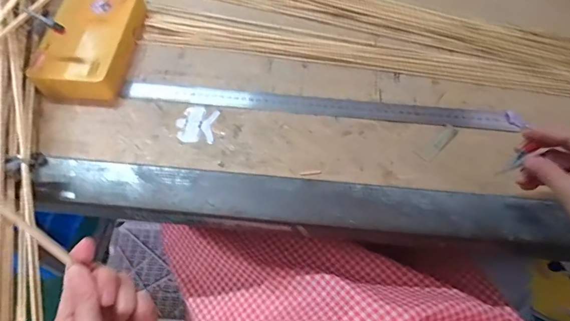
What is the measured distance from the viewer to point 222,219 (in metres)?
0.440

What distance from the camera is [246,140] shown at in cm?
48.7

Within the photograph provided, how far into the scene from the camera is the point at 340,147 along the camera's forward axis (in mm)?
478

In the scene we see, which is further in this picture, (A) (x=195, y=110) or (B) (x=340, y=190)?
(A) (x=195, y=110)

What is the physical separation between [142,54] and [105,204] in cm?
23.2

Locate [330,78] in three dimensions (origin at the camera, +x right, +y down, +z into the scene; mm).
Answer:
(64, -115, 537)

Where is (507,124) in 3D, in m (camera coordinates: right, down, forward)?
(0.287, -0.047, 0.496)

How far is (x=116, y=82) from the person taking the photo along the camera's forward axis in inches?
20.20

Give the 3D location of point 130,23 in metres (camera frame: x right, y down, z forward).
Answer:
(-0.218, -0.193, 0.543)

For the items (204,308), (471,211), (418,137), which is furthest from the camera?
(204,308)

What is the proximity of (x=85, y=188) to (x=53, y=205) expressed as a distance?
0.041 meters

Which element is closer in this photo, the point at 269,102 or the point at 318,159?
the point at 318,159

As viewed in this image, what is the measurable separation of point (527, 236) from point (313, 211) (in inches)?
9.29

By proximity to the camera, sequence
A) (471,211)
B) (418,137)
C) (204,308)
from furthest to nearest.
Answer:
(204,308) > (418,137) > (471,211)

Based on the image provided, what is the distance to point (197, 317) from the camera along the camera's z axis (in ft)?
1.753

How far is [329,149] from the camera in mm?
476

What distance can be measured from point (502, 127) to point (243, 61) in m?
0.356

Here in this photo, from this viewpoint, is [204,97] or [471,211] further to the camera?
[204,97]

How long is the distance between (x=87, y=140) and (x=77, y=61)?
105 millimetres

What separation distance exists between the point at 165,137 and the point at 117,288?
0.224 meters

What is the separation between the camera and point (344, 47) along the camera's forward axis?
22.17 inches

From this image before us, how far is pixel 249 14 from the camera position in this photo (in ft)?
1.936

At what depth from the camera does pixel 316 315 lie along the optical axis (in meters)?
0.457
